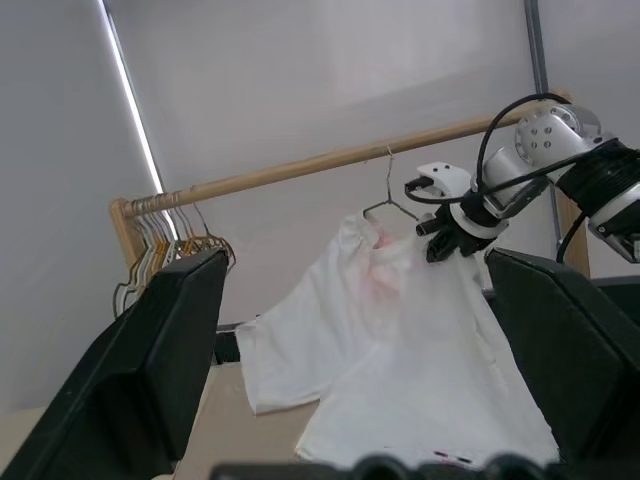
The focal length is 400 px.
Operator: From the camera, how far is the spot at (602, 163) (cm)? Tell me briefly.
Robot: The range from the camera to the spot at (602, 163) is 32.3 centimeters.
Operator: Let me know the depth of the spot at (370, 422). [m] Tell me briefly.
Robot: From where the picture was taken, the spot at (370, 422) is about 0.462 meters away.
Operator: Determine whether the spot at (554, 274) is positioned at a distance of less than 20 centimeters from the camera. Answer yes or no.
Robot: yes
